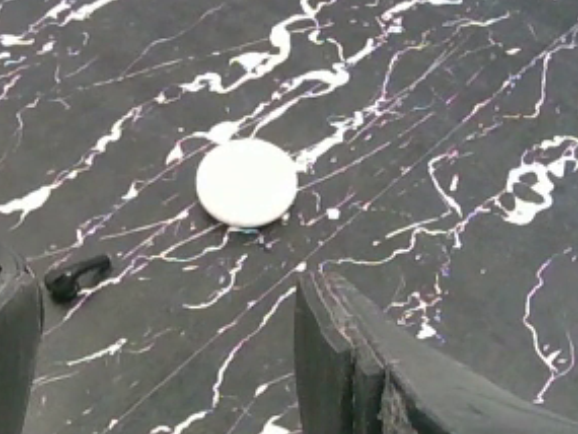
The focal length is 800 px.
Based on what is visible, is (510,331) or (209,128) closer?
(510,331)

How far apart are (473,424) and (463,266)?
31.1cm

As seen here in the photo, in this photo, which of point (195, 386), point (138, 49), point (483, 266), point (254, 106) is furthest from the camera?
point (138, 49)

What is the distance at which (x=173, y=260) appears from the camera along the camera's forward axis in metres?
0.38

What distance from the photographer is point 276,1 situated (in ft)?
1.67

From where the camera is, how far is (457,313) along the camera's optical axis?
365mm

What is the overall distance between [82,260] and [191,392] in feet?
0.29

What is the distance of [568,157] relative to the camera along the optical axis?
0.43m

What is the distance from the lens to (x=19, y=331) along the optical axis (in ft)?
0.42

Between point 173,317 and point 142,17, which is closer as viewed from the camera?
point 173,317

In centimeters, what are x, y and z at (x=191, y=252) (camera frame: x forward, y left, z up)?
(38.3, 4.7, -1.7)

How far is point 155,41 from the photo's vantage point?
482 millimetres

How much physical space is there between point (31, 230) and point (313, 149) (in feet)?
0.50

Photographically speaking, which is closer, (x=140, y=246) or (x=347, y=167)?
(x=140, y=246)

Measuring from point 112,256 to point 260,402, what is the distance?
104mm

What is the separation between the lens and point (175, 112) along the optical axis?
1.453 feet

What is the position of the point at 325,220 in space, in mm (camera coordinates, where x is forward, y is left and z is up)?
(396, -17, -1)

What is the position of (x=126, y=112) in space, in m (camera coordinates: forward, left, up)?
(0.443, 0.092, 0.059)

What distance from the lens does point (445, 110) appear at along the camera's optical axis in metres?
0.45

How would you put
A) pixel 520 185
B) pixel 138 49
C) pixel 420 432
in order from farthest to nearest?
1. pixel 138 49
2. pixel 520 185
3. pixel 420 432

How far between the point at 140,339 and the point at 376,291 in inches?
4.28

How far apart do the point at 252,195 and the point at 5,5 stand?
24.4 cm

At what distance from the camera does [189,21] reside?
496 millimetres
